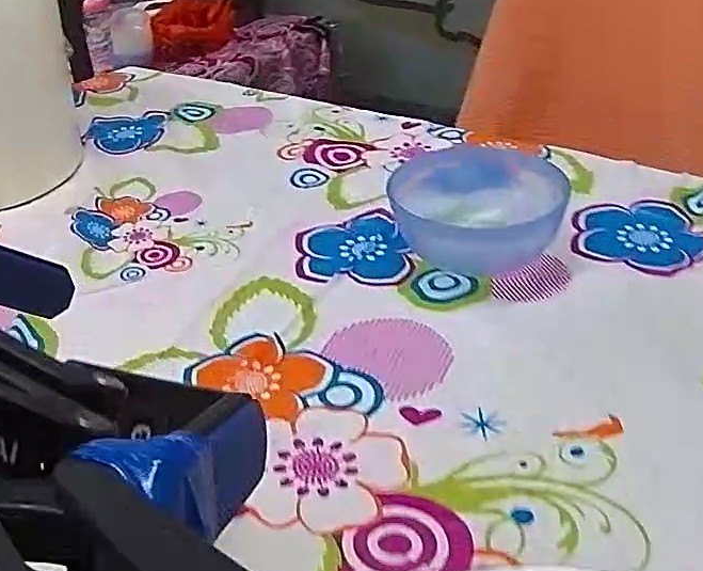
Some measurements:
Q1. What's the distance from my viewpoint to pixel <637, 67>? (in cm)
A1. Around 87.0 cm.

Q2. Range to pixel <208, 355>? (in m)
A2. Around 0.391 m.

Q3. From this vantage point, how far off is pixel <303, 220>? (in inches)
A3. Around 19.5 in.

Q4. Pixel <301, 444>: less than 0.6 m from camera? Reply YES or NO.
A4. YES.

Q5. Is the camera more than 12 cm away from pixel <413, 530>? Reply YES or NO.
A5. YES.

